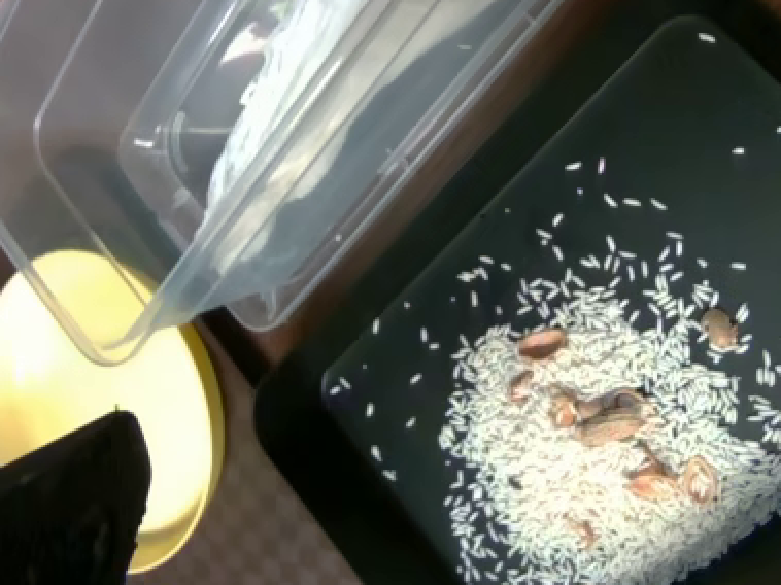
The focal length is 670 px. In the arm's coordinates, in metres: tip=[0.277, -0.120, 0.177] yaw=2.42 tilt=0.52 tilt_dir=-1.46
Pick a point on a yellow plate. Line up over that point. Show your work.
Yellow plate: at (50, 390)
Going straight down, the gripper lands at: (650, 281)
Offset right in the image ≈ -0.357 m
Offset up in the image ≈ -0.094 m
Image right, in the arm's axes = (cos(yaw), sin(yaw)) = (cos(2.42), sin(2.42)) = (-0.751, 0.661)
Image up, in the arm's axes = (-sin(yaw), cos(yaw)) = (-0.661, -0.751)
Move = offset right · image right + offset up · image up = -0.357 · (-0.751, 0.661) + (-0.094) · (-0.661, -0.751) = (0.330, -0.165) m
Target = tip + move = (0.277, -0.120) + (0.330, -0.165) = (0.607, -0.285) m
Length of the move = √(0.330² + (-0.165)²) = 0.369 m
Lined up to begin with (within 0.02 m)? 0.369 ≥ 0.02, so no
